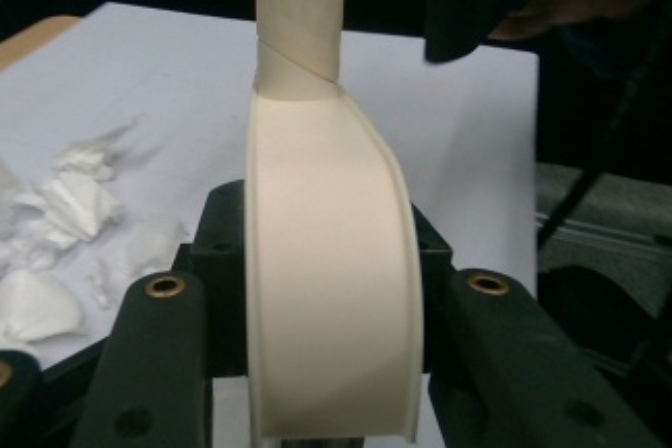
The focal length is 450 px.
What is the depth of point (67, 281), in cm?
26.1
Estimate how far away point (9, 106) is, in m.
0.405
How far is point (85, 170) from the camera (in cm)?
32.7
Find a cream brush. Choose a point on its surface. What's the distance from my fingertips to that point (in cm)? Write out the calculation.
Where the fingertips would meet: at (299, 228), depth ≈ 10.8 cm
Cream brush: at (333, 279), depth ≈ 7.2 cm
Ahead = object depth - fingertip depth = 7.2 - 10.8 = -3.6 cm
Right of the fingertips ≈ 0.4 cm
Down from the fingertips ≈ 1.0 cm
Straight-line distance = √(ahead² + right² + down²) = √((-3.6)² + 0.4² + 1.0²) = 3.8 cm
